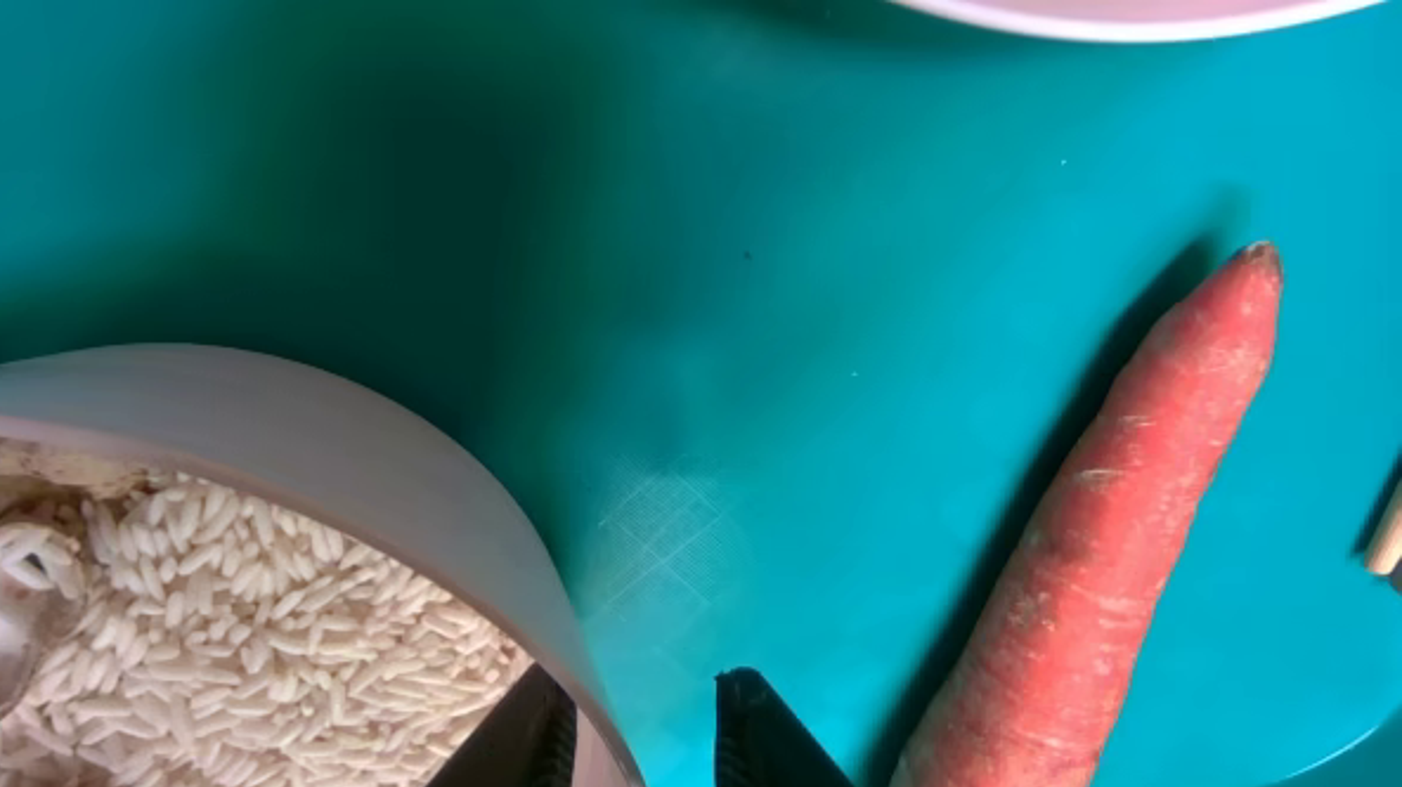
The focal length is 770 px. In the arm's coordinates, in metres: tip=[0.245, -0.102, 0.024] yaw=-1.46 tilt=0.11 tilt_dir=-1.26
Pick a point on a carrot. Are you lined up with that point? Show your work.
Carrot: at (1005, 745)
Where the gripper would land: (621, 554)
Error right in the picture ~ 0.060 m
Error up in the picture ~ -0.026 m
Picture right, in the arm's axes = (cos(yaw), sin(yaw)) = (cos(-1.46), sin(-1.46)) = (0.111, -0.994)
Picture up, in the arm's axes = (-sin(yaw), cos(yaw)) = (0.994, 0.111)
Move = error right * picture right + error up * picture up = 0.060 * (0.111, -0.994) + (-0.026) * (0.994, 0.111) = (-0.019, -0.063) m
Goal = tip + move = (0.245, -0.102) + (-0.019, -0.063) = (0.226, -0.165) m
Length of the move = sqrt((-0.019)**2 + (-0.063)**2) = 0.066 m
Lined up (within 0.02 m)? 0.066 >= 0.02, so no
